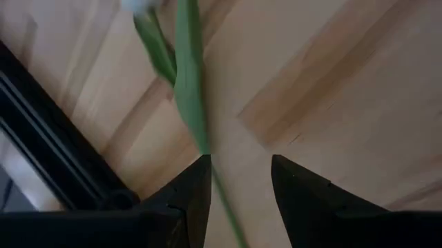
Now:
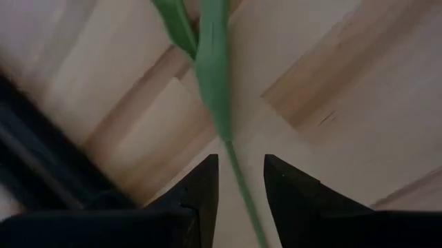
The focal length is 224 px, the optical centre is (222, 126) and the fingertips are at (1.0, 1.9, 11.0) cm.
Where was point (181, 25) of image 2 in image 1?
[163, 58]
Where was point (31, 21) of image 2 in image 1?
[62, 49]
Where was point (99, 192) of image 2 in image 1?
[113, 191]
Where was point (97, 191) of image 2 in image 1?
[111, 191]
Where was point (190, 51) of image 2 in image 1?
[171, 80]
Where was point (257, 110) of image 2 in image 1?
[234, 129]
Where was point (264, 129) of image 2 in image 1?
[240, 145]
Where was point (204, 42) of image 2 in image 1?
[179, 74]
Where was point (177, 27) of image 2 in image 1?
[160, 60]
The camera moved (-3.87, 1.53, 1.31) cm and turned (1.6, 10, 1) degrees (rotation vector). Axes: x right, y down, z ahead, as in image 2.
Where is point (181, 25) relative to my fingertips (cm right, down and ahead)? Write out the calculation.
Match in image 1: (163, 58)
Lens distortion: small
With the camera's turn undone = (163, 58) rotated by (-1.6, -10, -1) degrees = (118, 62)
Parallax in x = 118 − 181 = -63 px
Pixels from centre = 118 − 222 = -104 px
Depth = (focal length × move right − pixels from centre × move ahead) ÷ parallax = (224 × (-3.87) − (-104) × 1.31) ÷ (-63) = (-866.88 − (-136.24)) ÷ (-63) = -730.64 ÷ (-63) = 11.6 cm
Right of the camera = (x − centre x) × depth ÷ focal length = (181 − 222) × 11.6 ÷ 224 = -2.1 cm
Down from the camera = (y − centre y) × depth ÷ focal length = (25 − 126) × 11.6 ÷ 224 = -5.2 cm
Offset = (right, down, depth) − fingertips = (-2.1, -5.2, 11.6) − (1.0, 1.9, 11.0) = (-3.1, -7.1, 0.6) cm
Between the fingers? no
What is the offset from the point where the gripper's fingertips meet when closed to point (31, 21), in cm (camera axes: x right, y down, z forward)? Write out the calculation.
Match in image 1: (62, 49)
Lens distortion: small
With the camera's turn undone = (62, 49) rotated by (-1.6, -10, -1) degrees = (-6, 48)
Parallax in x = -6 − 31 = -37 px
Pixels from centre = -6 − 222 = -228 px
Depth = (focal length × move right − pixels from centre × move ahead) ÷ parallax = (224 × (-3.87) − (-228) × 1.31) ÷ (-37) = (-866.88 − (-298.68)) ÷ (-37) = -568.2 ÷ (-37) = 15.4 cm
Right of the camera ≈ -13.3 cm
Down from the camera ≈ -7.3 cm
Offset = (right, down, depth) − fingertips = (-13.3, -7.3, 15.4) − (1.0, 1.9, 11.0) = (-14.3, -9.2, 4.4) cm
Between the fingers? no
